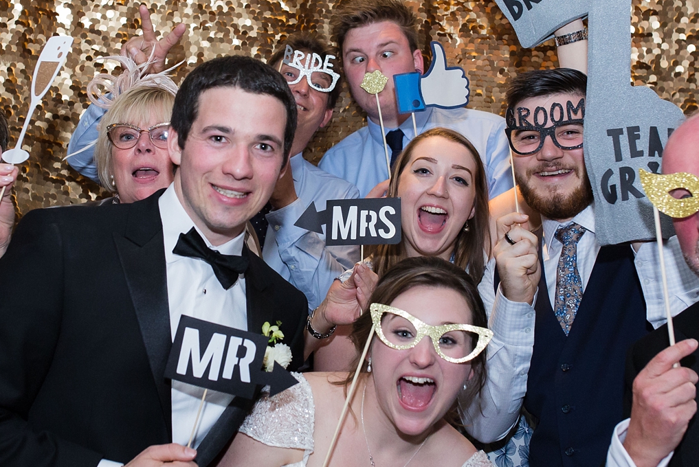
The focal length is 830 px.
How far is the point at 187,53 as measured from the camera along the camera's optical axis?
321 cm

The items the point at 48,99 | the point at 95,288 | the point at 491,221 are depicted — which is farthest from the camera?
the point at 48,99

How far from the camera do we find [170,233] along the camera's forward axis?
1.65m

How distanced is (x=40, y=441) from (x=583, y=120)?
1491 millimetres

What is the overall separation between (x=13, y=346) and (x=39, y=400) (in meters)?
0.14

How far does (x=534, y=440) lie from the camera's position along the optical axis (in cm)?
208

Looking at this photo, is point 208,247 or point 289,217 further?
point 289,217

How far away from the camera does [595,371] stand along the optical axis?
1978mm

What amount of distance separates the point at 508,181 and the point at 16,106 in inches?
72.5

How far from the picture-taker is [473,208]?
8.02 ft

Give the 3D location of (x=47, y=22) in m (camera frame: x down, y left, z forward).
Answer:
(-0.80, 1.14, 3.06)

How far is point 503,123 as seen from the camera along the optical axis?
300 cm

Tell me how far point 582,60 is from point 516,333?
0.90 meters

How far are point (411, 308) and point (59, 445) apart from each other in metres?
0.78

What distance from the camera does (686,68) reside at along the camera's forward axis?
3.22 meters

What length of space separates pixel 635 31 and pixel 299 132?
53.6 inches

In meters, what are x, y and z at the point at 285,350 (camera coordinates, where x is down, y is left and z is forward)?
(0.22, 0.12, 1.58)

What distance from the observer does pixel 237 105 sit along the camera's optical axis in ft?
5.34

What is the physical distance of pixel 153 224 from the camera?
5.38 ft

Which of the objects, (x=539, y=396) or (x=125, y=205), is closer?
(x=125, y=205)

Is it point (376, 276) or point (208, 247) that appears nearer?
point (208, 247)

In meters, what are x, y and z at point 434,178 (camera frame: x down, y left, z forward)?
(-0.16, -0.24, 2.36)

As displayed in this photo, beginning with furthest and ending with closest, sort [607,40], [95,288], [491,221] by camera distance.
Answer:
[491,221]
[607,40]
[95,288]
